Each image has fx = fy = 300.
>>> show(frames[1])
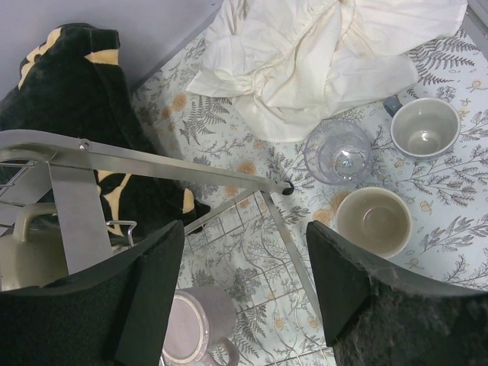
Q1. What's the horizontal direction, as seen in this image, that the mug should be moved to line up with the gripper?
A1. Left.

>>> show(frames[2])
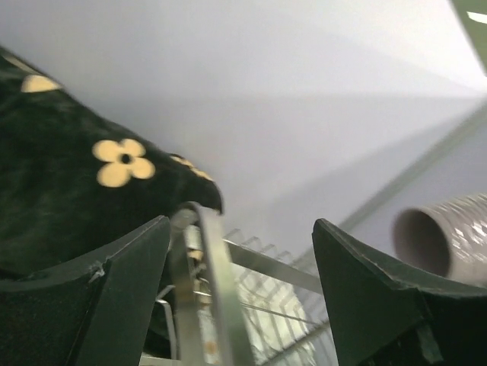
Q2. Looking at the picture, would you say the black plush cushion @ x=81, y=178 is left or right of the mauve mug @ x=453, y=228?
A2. Left.

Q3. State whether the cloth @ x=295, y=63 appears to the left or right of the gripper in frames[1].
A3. Right.

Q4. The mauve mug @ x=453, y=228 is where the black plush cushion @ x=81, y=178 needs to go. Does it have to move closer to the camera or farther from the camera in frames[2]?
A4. Closer.

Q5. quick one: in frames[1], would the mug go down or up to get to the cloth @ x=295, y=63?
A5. Up.

